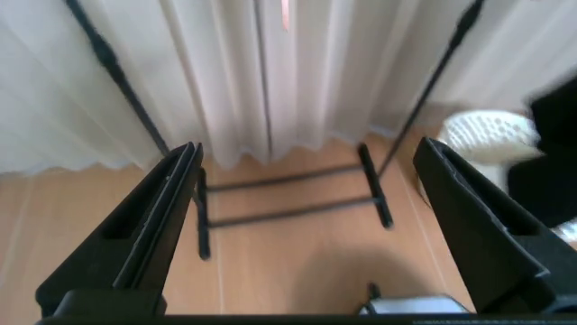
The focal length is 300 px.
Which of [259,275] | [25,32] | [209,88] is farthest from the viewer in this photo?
[259,275]

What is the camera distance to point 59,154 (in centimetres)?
127.1

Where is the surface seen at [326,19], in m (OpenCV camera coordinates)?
(0.114, -0.398, 0.812)

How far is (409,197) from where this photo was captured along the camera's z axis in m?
1.297

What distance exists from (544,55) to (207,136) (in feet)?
4.485

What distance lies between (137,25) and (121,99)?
0.350m

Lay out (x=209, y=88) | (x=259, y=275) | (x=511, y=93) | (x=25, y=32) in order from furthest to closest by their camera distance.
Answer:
1. (x=511, y=93)
2. (x=259, y=275)
3. (x=209, y=88)
4. (x=25, y=32)

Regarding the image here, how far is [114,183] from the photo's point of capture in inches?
53.00

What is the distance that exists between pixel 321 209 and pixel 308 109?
427mm

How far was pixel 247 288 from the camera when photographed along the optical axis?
112.0 cm

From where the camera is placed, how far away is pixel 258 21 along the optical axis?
0.777m

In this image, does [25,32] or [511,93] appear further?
[511,93]

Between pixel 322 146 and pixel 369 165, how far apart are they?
0.239m

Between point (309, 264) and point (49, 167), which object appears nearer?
point (309, 264)

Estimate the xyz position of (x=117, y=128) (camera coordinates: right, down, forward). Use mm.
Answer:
(-630, -130, 1098)

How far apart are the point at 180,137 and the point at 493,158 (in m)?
1.317

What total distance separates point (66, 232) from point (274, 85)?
1.078 m

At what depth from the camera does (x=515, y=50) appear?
1.080 m

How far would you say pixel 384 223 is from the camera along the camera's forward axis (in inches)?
48.11

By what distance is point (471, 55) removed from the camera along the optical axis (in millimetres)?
1070

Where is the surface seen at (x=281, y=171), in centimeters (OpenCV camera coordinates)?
(-1.9, 4.0, 136.6)

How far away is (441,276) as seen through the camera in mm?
1130

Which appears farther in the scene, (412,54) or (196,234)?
(196,234)
